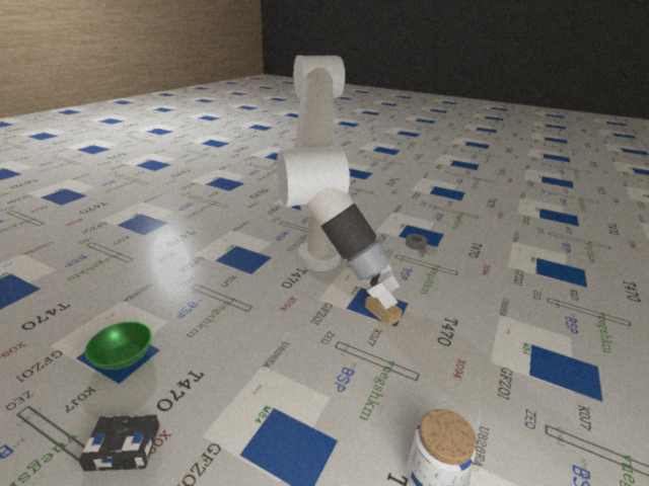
### Tell me how far into the scene the box at (120, 442) sits, measured from the camera. I need it in centimeters.
It's about 54.8 centimetres away.

### depth of the jar at (441, 450)
I need it in centimeters.
It's about 47.3 centimetres away.

### Tell me which of the spot at pixel (114, 420) and the bowl at (119, 345) sits nearer to the lens.
The spot at pixel (114, 420) is closer.

